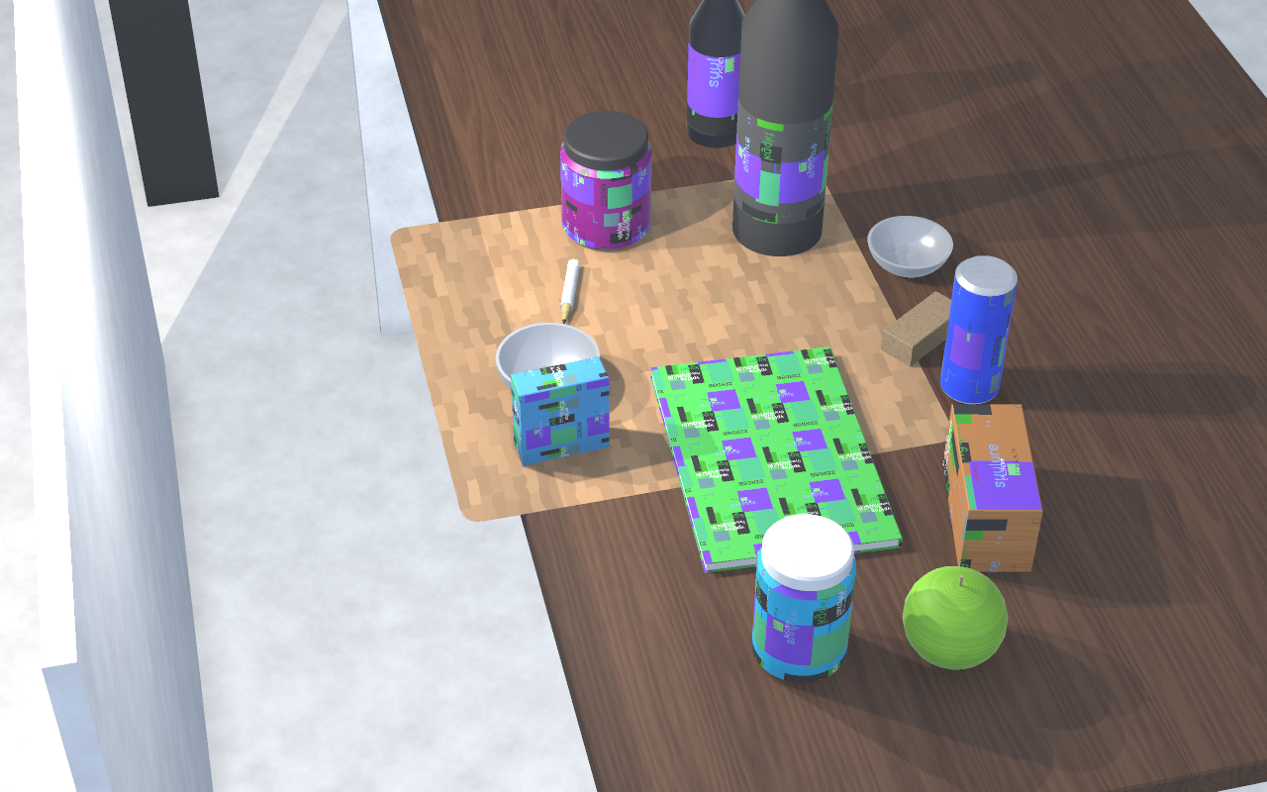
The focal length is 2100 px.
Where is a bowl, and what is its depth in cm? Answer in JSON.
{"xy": [910, 246], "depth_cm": 203.6}
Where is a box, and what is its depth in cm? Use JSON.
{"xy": [992, 488], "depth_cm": 169.6}
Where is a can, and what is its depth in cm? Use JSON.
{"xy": [978, 329], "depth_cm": 181.3}
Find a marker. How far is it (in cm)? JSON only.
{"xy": [569, 288], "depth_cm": 197.5}
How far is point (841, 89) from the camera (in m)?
2.241
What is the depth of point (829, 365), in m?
1.897
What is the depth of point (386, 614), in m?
2.724
